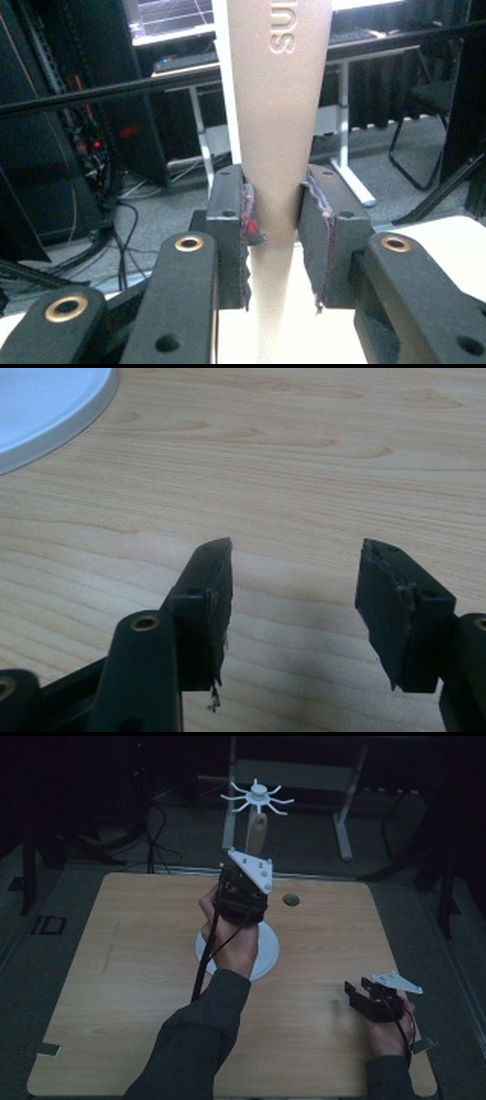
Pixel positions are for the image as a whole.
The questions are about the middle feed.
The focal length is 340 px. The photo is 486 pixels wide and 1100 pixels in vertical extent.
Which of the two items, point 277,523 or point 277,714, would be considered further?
point 277,523

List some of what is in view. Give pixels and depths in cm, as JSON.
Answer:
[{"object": "wooden table", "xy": [401, 459], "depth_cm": 19.5}]

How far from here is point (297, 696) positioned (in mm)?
122

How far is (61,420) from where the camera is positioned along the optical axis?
0.220m

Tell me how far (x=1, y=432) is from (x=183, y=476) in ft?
0.397

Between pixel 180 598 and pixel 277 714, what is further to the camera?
pixel 277 714

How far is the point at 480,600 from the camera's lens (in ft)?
0.455

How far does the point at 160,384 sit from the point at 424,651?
26.2 centimetres

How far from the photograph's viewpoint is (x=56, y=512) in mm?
187

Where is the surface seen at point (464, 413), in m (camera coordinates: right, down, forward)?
(0.148, -0.091, 0.217)

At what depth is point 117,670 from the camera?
0.058m

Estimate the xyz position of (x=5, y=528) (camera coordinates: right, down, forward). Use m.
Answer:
(-0.123, -0.011, 0.183)

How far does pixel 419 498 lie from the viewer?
6.91 inches

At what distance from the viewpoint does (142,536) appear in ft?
0.567

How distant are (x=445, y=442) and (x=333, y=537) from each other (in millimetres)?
107

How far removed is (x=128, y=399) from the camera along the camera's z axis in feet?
0.826

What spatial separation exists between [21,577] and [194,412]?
0.148 metres

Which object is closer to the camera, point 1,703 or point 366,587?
point 1,703
